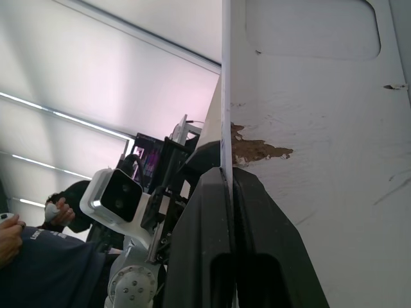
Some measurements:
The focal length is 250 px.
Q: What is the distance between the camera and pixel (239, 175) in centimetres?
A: Roughly 8.1 centimetres.
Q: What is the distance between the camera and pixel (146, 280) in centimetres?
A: Roughly 29.5 centimetres.
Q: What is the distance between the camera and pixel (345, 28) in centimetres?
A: Roughly 15.7 centimetres.
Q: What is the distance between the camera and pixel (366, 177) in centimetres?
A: Roughly 12.6 centimetres.
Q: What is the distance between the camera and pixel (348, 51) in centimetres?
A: Roughly 15.2 centimetres.
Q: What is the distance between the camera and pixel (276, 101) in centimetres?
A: Roughly 13.4 centimetres.
